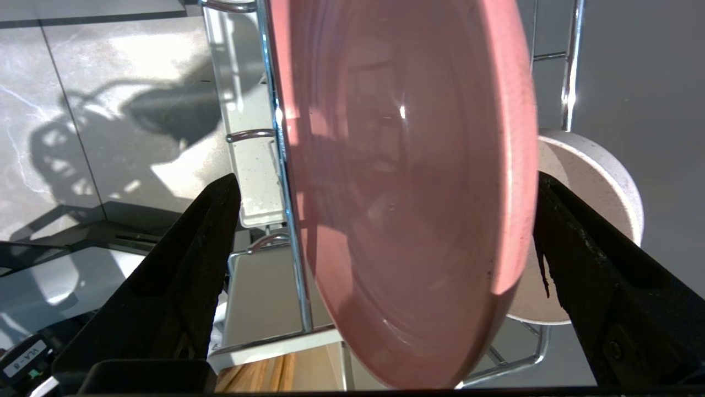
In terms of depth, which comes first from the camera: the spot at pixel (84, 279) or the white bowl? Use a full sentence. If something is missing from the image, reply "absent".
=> Between the spot at pixel (84, 279) and the white bowl, the one closer to the camera is the white bowl.
